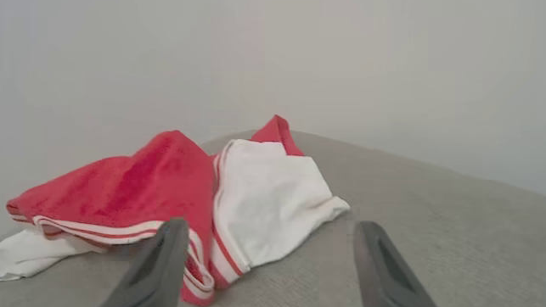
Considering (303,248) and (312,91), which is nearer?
(303,248)

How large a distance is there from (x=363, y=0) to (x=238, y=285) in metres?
0.420

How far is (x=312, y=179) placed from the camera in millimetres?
361

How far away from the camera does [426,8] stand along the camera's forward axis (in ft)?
1.648

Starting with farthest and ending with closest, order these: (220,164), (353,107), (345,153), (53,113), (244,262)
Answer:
1. (53,113)
2. (353,107)
3. (345,153)
4. (220,164)
5. (244,262)

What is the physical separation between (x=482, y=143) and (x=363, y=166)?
0.178m

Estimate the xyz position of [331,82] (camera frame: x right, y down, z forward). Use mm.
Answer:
(89, -107, 642)

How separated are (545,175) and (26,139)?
86.8 cm

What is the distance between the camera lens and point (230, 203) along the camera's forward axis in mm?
315

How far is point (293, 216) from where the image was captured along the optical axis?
0.336m

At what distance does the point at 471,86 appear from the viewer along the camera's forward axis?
499 millimetres

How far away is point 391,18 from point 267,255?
0.373 metres

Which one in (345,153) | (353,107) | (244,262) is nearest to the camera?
(244,262)

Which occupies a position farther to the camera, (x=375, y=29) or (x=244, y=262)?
(x=375, y=29)

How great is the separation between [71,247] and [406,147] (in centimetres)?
43.8

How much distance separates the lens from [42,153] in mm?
833

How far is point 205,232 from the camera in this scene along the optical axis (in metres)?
0.284

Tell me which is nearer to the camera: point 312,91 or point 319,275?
point 319,275

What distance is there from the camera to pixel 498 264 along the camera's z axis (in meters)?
0.290

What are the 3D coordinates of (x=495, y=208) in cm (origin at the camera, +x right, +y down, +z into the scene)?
(18.7, 4.6, 35.5)

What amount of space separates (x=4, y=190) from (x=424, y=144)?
2.571 feet

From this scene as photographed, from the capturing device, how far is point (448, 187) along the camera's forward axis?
389 millimetres

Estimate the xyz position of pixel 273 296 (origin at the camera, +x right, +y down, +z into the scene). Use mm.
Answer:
(0, 97, 280)
